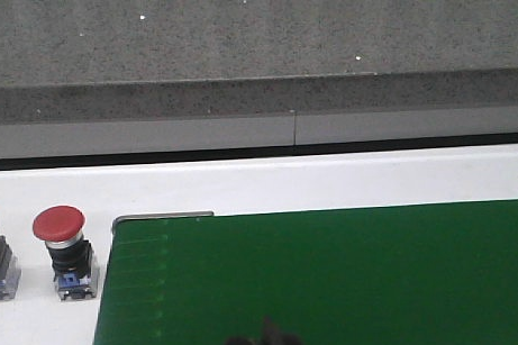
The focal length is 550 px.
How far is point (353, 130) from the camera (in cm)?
59.4
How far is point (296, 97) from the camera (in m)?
0.55
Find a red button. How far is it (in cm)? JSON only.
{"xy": [57, 224], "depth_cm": 42.2}
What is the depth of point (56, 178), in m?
0.58
